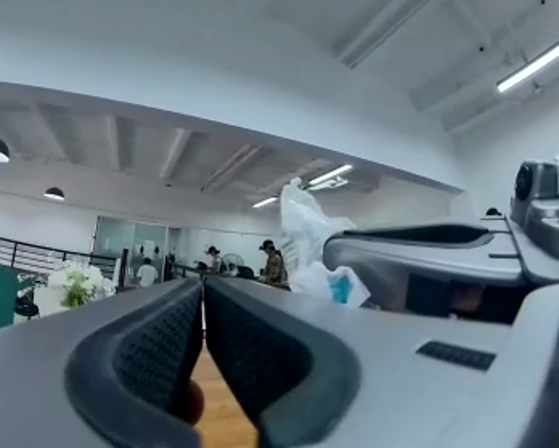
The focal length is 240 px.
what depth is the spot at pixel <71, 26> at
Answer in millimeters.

~953 millimeters

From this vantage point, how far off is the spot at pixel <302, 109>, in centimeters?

~207.5 centimeters

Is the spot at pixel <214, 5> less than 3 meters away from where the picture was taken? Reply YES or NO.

YES

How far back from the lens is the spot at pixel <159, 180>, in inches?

~230.0 inches

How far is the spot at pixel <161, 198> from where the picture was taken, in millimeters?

~5933 millimeters

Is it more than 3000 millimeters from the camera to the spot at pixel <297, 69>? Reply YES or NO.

NO

